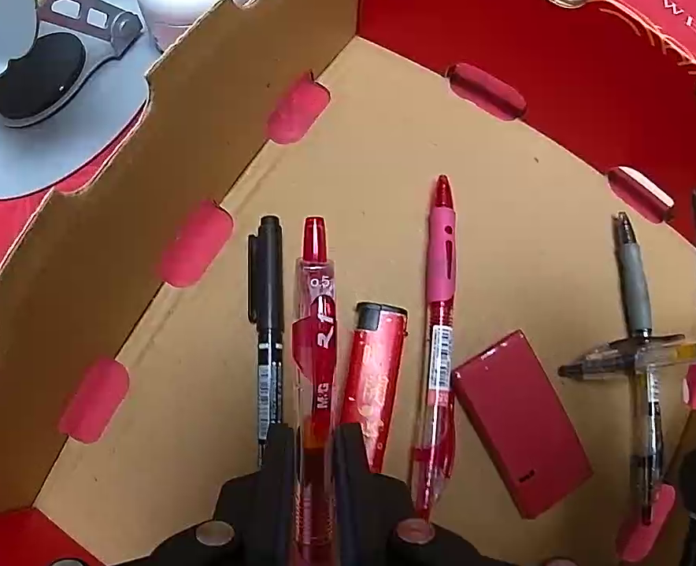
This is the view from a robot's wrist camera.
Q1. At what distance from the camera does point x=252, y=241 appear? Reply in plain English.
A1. 190 mm or so.

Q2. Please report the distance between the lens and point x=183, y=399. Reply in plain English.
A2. It's about 178 mm away.

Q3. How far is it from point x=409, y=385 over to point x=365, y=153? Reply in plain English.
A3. 101 mm or so.

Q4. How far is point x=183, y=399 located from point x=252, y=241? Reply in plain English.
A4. It comes to 69 mm.

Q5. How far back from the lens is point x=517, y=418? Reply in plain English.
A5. Point x=517, y=418 sits about 171 mm away.

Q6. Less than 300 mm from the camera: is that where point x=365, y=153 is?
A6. Yes

